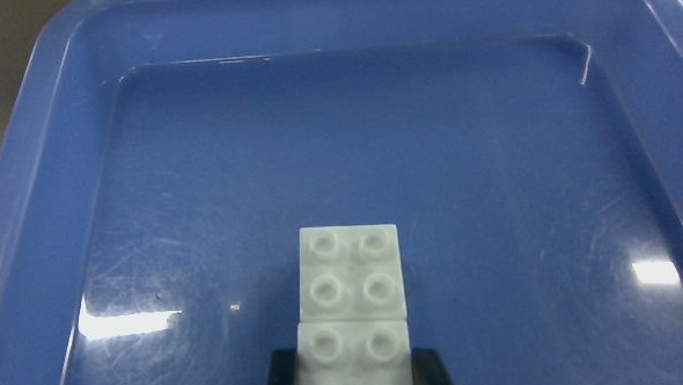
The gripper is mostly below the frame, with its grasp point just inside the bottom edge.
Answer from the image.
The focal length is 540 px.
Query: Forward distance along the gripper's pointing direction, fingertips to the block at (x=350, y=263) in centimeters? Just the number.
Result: 1.4
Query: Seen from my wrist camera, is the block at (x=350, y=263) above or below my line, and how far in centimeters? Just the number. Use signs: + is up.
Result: 3.3
